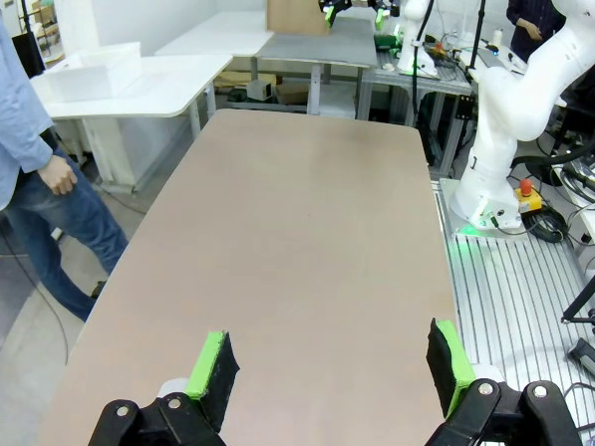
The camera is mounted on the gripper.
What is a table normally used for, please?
It is normally used to hold things up on a flat surface while people work or eat.
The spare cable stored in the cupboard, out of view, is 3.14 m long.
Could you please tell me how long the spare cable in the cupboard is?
3.14 m
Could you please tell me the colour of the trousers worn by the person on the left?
Blue
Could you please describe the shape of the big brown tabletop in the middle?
Rectangular with rounded corners
Going by depth from the camera, is the spot at (486, 198) the nearer one relative to the basket at (99, 70)? Return JSON.
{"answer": true}
